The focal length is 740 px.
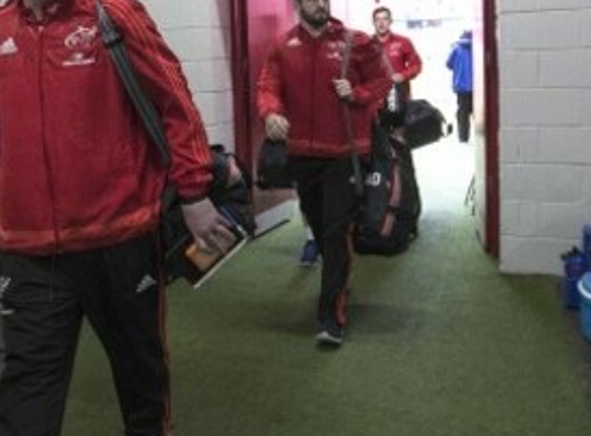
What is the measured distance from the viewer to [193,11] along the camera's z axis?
4643 mm

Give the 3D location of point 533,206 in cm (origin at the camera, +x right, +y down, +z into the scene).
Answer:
(132, -8, 426)

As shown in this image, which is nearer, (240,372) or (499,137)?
(240,372)

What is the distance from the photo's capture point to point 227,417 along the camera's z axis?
2.79 metres

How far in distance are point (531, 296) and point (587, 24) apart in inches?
57.8

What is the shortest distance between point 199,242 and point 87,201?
32 cm

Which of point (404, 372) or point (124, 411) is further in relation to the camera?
point (404, 372)

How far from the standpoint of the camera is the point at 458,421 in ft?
9.04

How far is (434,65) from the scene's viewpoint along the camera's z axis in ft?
36.9

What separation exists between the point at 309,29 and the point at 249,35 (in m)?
1.67

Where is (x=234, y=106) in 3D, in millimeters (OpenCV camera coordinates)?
(-427, -769, 5039)

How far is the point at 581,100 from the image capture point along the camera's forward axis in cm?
406

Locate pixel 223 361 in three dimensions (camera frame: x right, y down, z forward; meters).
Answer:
(-0.32, 0.60, 3.30)

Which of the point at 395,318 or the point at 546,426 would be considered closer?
the point at 546,426

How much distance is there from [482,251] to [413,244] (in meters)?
0.45

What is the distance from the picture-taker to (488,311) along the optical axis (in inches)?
150

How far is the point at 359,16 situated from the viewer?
34.4 feet

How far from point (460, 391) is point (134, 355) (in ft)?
4.48

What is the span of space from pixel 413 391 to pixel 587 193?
182 cm

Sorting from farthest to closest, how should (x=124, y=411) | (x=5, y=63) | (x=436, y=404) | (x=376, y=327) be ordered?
(x=376, y=327)
(x=436, y=404)
(x=124, y=411)
(x=5, y=63)

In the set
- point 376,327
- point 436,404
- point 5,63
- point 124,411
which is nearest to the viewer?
point 5,63

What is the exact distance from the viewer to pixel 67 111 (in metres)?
1.83

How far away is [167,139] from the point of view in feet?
6.44
